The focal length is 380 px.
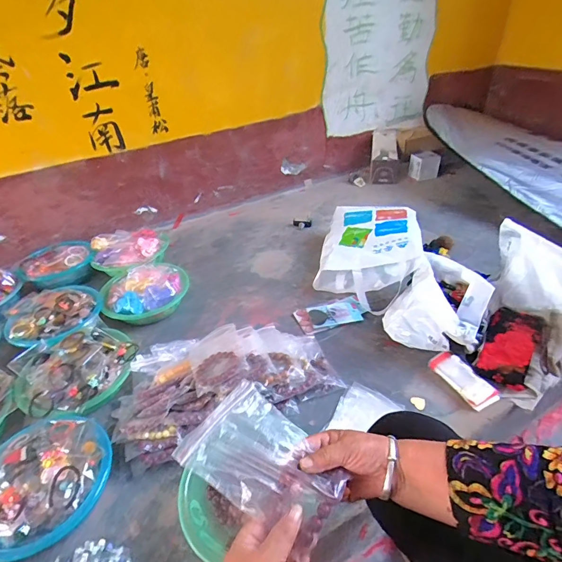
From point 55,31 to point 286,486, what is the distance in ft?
4.335

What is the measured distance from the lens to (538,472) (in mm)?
358

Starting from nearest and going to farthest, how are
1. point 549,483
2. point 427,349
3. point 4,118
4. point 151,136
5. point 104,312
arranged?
1. point 549,483
2. point 427,349
3. point 104,312
4. point 4,118
5. point 151,136

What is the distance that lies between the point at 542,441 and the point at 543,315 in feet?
1.003

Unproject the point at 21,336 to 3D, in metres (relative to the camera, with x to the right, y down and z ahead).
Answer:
(-0.624, 0.133, 0.905)

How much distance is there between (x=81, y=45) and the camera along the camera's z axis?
111.4 centimetres

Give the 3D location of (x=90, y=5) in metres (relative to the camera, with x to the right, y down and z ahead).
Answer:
(-0.549, -0.793, 1.083)

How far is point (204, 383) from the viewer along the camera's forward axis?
2.415 ft

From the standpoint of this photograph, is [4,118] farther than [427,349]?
Yes

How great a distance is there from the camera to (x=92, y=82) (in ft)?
3.832

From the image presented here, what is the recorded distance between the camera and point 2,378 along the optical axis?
79.0 centimetres

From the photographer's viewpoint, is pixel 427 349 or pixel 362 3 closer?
pixel 427 349

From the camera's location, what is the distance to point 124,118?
1.249 metres

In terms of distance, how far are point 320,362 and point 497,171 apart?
108.6 centimetres

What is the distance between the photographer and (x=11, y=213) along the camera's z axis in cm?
122.8

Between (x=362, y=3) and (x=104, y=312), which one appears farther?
(x=362, y=3)

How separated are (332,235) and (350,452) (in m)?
0.835

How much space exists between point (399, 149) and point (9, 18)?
1494 millimetres

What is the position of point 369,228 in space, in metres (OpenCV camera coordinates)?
(0.265, -0.158, 1.124)

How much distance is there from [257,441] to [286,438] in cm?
3.5

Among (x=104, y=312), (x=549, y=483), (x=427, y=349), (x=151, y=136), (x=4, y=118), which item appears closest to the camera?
(x=549, y=483)

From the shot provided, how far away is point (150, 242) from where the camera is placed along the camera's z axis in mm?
1171

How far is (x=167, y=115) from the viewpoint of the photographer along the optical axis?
6.695ft
